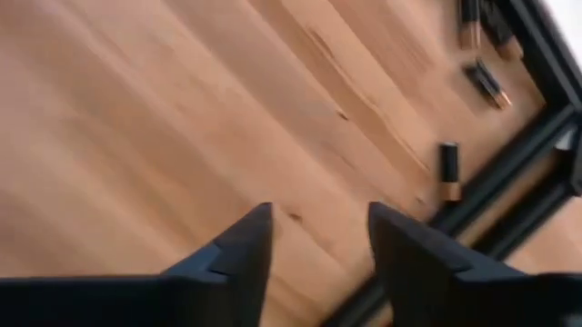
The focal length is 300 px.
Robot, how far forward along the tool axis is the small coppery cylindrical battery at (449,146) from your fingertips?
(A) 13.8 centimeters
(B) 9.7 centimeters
(A) 13.8 centimeters

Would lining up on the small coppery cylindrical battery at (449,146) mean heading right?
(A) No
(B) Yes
(B) Yes

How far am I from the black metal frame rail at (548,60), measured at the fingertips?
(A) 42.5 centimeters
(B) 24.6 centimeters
(B) 24.6 centimeters

